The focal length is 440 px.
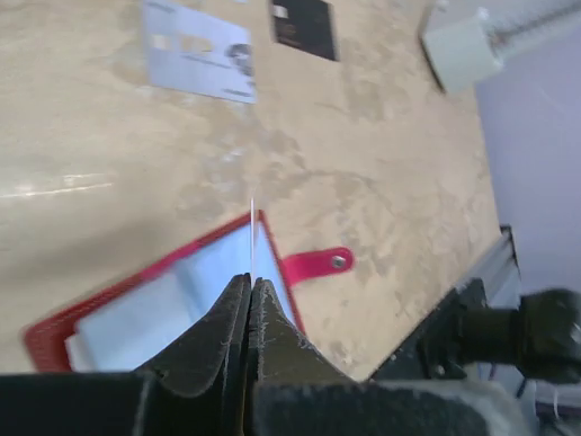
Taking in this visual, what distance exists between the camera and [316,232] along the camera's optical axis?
344mm

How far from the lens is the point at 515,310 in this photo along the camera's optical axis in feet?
1.561

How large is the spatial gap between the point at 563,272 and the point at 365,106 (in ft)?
1.639

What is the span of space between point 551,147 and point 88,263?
2.250 ft

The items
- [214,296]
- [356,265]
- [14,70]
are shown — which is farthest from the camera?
[356,265]

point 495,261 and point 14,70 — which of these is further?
point 495,261

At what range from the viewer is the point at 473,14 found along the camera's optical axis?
51.1 cm

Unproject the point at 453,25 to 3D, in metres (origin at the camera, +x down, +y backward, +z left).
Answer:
(-0.228, -0.519, -0.192)

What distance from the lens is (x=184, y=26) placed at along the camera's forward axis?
10.35 inches

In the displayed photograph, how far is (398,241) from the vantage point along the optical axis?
0.446m

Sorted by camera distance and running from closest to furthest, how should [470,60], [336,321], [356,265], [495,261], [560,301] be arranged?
[336,321], [356,265], [560,301], [470,60], [495,261]

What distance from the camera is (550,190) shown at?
68.6 centimetres

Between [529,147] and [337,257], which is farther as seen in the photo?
[529,147]

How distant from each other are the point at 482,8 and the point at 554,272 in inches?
17.25

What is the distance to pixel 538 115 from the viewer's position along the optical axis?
66.7cm

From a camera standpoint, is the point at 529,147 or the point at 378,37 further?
the point at 529,147

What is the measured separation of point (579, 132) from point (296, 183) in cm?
52.8

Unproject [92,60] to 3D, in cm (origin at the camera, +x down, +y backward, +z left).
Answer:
(-8.0, -21.6, 10.0)

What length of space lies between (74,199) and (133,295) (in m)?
0.054

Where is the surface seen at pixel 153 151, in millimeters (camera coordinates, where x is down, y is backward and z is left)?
(-37, -238, 75)

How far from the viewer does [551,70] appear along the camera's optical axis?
25.32 inches

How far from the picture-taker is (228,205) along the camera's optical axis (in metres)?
0.276

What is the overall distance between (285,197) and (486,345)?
30.5 cm
